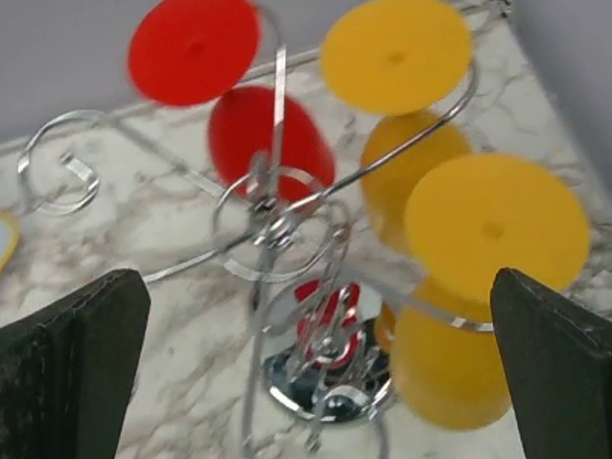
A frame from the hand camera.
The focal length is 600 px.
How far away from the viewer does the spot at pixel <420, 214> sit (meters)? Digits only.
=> 0.253
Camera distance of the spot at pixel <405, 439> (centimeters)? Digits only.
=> 53.8
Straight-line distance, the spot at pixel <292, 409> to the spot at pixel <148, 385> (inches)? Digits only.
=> 5.7
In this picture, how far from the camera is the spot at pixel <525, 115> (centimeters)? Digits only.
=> 64.2
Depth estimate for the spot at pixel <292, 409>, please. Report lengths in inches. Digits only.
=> 21.7
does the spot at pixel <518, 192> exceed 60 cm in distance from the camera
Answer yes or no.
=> no
